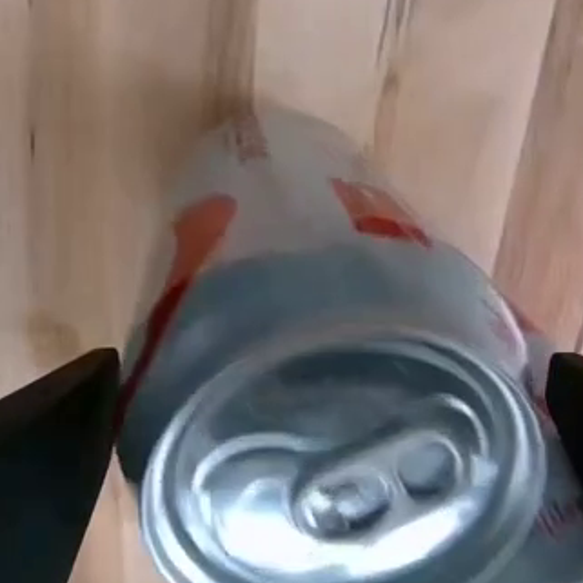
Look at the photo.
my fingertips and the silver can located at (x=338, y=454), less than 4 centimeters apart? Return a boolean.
True
